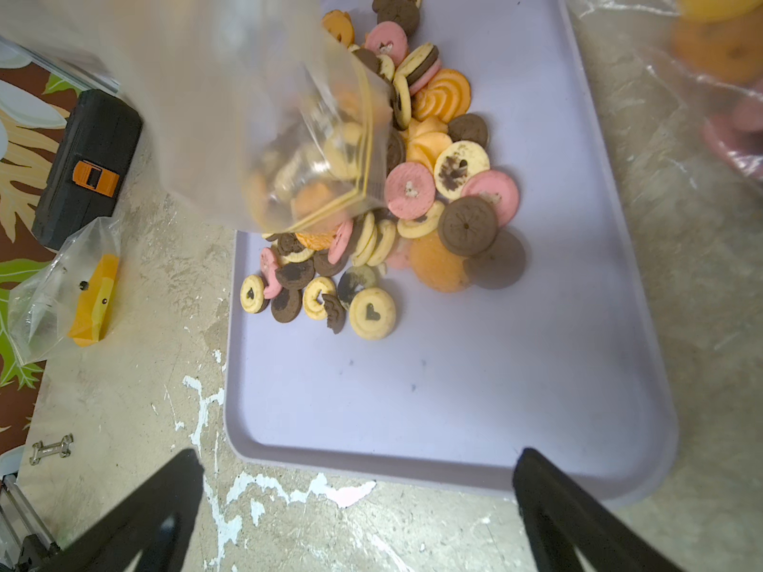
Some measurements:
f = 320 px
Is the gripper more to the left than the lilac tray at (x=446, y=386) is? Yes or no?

yes

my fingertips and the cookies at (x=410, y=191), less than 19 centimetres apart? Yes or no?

yes

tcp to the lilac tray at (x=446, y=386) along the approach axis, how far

2.9 inches

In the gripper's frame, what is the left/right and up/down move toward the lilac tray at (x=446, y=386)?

1.9 inches to the right, 1.5 inches down

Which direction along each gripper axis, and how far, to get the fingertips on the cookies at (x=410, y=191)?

1.2 inches to the right, 1.9 inches up, 5.2 inches forward

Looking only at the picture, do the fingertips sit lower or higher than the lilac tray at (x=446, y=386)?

lower

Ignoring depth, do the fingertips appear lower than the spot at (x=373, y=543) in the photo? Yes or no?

no

